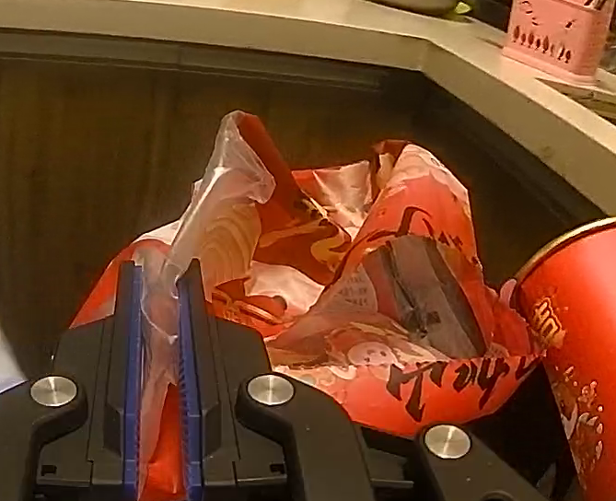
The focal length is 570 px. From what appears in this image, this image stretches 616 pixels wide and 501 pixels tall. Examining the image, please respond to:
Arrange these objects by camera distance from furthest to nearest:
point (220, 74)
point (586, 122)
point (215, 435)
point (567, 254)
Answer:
point (220, 74) > point (586, 122) > point (567, 254) > point (215, 435)

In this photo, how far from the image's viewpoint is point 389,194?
0.508ft

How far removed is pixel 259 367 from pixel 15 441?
0.040 meters

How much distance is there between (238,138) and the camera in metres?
0.129

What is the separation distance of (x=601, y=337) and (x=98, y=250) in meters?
0.782

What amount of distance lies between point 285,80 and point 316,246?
65.4cm

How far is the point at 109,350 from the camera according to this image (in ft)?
0.293

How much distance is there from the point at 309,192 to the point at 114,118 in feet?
2.114

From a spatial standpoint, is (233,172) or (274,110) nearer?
(233,172)

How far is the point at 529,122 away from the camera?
53.6cm

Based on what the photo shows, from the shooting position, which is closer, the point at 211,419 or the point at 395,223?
the point at 211,419

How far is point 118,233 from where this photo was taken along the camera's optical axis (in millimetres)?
814

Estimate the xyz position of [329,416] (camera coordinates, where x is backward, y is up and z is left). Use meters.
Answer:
(-0.081, -0.024, -0.004)

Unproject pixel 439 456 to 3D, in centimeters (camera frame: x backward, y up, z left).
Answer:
(-7.5, -2.9, -1.9)

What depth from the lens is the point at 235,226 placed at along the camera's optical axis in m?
0.129

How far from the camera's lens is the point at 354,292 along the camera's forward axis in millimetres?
132

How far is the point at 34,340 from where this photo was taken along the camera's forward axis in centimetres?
89.6

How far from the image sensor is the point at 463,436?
0.078m

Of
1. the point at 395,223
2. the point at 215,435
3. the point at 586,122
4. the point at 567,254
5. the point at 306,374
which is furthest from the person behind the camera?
the point at 586,122

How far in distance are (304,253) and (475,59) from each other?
0.627 meters

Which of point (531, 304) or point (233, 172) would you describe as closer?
point (233, 172)

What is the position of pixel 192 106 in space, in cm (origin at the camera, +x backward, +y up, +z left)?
(-73.7, 19.3, 15.3)

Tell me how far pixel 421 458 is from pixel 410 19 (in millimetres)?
958
